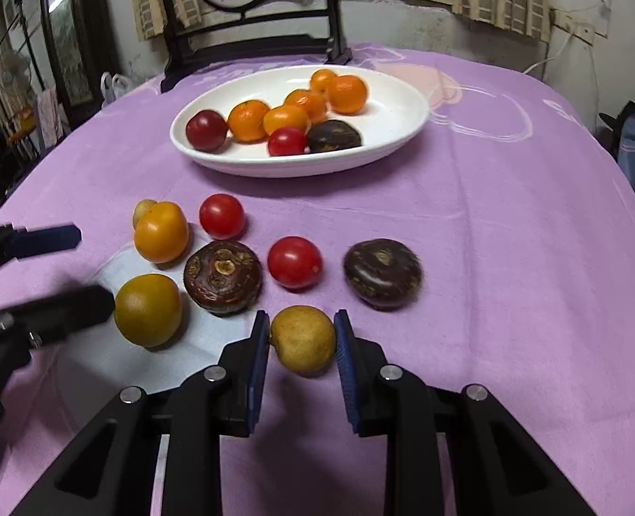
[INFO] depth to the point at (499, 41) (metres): 0.630
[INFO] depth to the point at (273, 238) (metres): 0.181
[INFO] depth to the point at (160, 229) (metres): 0.156
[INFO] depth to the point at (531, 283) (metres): 0.140
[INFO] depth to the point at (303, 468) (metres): 0.099
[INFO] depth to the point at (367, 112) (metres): 0.276
